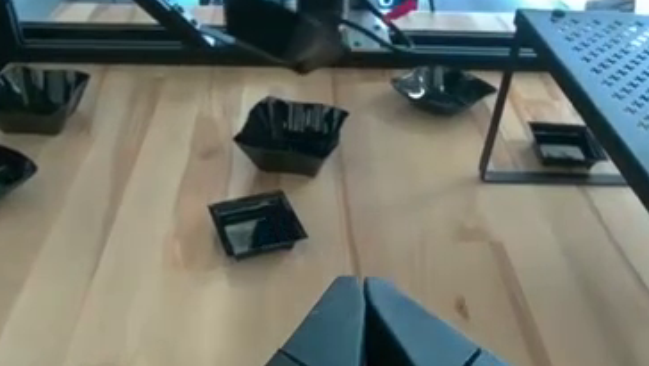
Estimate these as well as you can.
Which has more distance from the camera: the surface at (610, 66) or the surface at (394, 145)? The surface at (394, 145).
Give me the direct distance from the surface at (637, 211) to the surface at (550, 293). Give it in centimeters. Around 14.3 centimetres.
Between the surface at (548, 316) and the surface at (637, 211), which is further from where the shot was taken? The surface at (637, 211).
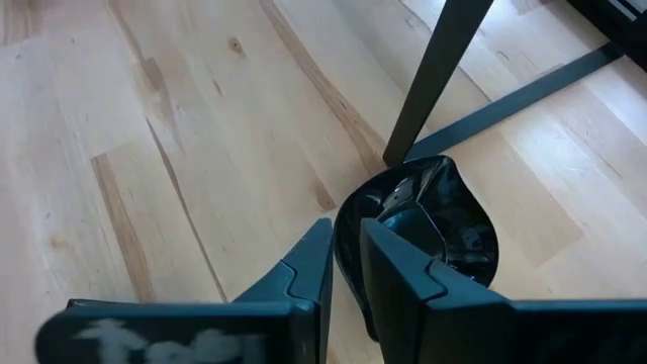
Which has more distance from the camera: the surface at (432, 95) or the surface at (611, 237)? The surface at (611, 237).
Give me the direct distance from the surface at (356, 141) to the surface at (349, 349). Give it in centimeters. Around 13.2 centimetres.
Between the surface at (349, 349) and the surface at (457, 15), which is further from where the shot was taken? The surface at (349, 349).
